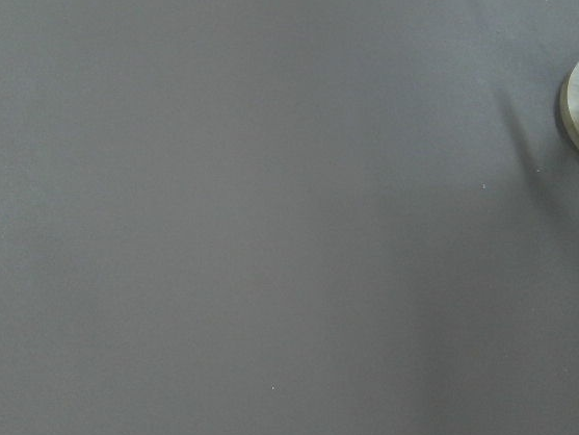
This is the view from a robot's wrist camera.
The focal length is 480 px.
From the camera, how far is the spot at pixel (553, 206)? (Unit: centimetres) Approx. 37 cm
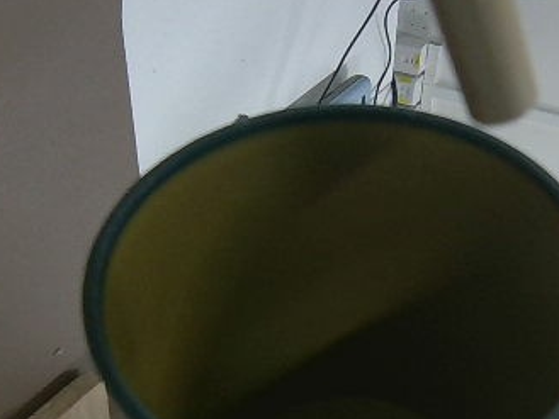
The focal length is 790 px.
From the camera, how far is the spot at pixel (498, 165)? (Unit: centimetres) Approx. 13 cm
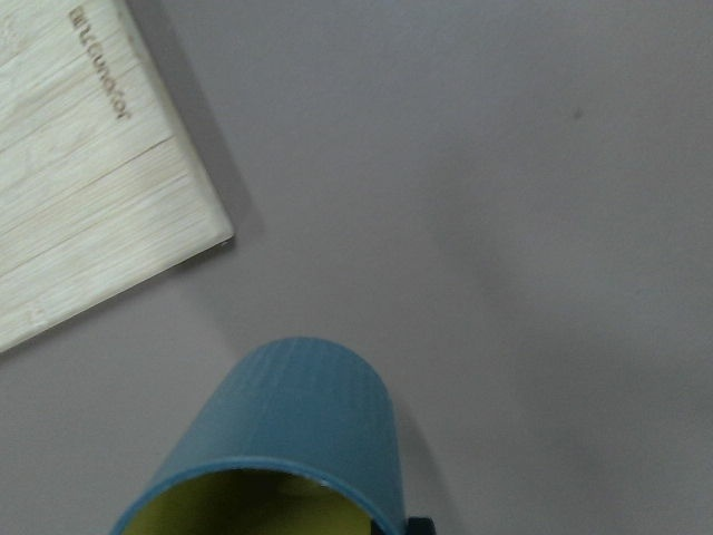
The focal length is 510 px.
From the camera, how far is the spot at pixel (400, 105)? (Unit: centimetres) Approx. 28 cm
